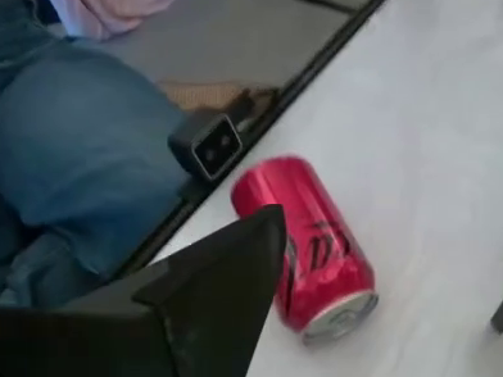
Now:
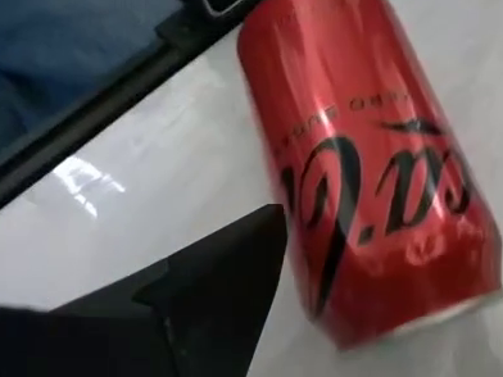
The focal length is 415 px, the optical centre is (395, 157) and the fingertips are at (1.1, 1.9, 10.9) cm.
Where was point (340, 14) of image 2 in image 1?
[282, 176]
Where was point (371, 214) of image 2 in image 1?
[303, 264]
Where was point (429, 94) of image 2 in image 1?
[329, 206]
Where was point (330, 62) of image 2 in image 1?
[279, 201]
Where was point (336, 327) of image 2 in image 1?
[294, 322]
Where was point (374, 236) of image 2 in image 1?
[305, 273]
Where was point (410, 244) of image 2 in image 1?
[321, 275]
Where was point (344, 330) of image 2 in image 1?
[297, 321]
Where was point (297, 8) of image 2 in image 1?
[260, 177]
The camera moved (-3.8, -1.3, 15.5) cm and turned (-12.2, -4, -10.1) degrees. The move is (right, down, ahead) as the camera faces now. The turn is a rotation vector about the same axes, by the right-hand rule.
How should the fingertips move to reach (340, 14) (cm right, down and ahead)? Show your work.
In image 1: (282, 176)
Lens distortion: small
Corrected for the turn = (282, 176) rotated by (12.2, 4, 10.1) degrees = (317, 70)
Disparity in y = 70 - 14 = 56 px
Pixels from centre = 70 - 157 = -87 px
Depth = (focal length * move down - pixels from centre * move ahead) / disparity = (415 * (-1.3) - (-87) * 15.5) / 56 = (-539.5 - (-1348.5)) / 56 = 809 / 56 = 14.4 cm
Right of the camera = (x - centre x) * depth / focal length = (340 - 395) * 14.4 / 415 = -1.9 cm
Down from the camera = (y - centre y) * depth / focal length = (14 - 157) * 14.4 / 415 = -5.0 cm
From the fingertips = (right, down, depth) - fingertips = (-1.9, -5.0, 14.4) - (1.1, 1.9, 10.9) = (-3.0, -6.9, 3.5) cm
Between the fingers? no
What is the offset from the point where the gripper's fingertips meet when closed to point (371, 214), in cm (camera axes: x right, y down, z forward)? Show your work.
In image 1: (303, 264)
Lens distortion: small
Corrected for the turn = (303, 264) rotated by (12.2, 4, 10.1) degrees = (326, 159)
Disparity in y = 159 - 214 = -55 px
Pixels from centre = 159 - 157 = 2 px
Depth = (focal length * move down - pixels from centre * move ahead) / disparity = (415 * (-1.3) - 2 * 15.5) / (-55) = (-539.5 - 31) / (-55) = -570.5 / (-55) = 10.4 cm
Right of the camera = (x - centre x) * depth / focal length = (371 - 395) * 10.4 / 415 = -0.6 cm
Down from the camera = (y - centre y) * depth / focal length = (214 - 157) * 10.4 / 415 = 1.4 cm
From the fingertips = (right, down, depth) - fingertips = (-0.6, 1.4, 10.4) - (1.1, 1.9, 10.9) = (-1.7, -0.5, -0.5) cm
Between the fingers? yes
